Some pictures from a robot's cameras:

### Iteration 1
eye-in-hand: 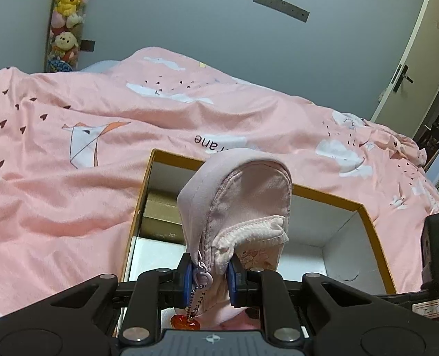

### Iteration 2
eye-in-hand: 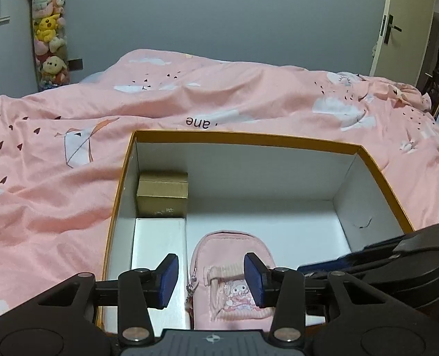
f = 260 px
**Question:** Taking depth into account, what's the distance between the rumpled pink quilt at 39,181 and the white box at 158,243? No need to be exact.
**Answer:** 21 cm.

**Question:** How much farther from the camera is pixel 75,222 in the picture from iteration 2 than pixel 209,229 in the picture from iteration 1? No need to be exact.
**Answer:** 15 cm.

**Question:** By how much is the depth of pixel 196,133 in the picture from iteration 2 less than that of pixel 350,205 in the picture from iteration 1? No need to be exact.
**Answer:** 5 cm.

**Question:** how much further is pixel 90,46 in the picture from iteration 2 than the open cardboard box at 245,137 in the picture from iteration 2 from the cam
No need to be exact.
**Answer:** 132 cm.

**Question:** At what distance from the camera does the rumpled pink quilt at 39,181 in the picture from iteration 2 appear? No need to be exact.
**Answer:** 30 cm.

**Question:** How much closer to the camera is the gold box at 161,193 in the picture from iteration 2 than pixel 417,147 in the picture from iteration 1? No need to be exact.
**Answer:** 83 cm.

